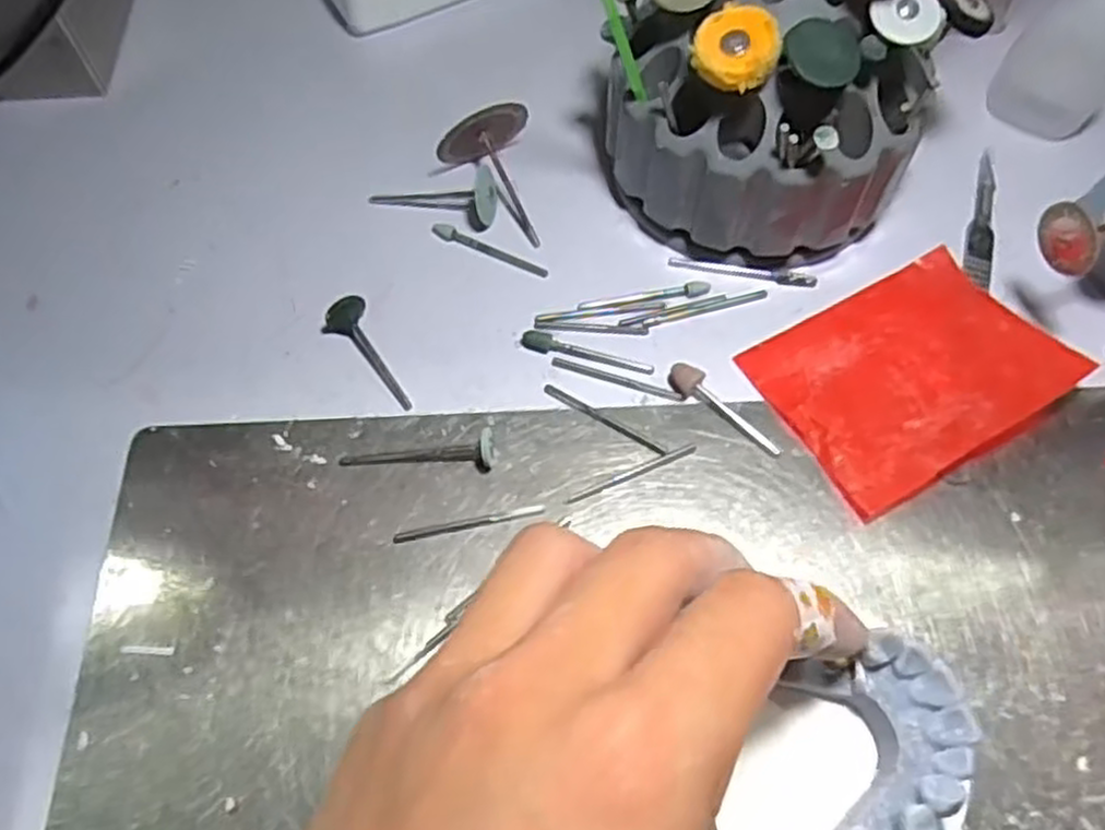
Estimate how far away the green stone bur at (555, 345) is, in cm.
26.9
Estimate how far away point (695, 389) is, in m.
0.254
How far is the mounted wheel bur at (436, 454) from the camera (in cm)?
24.8
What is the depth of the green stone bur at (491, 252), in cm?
28.9
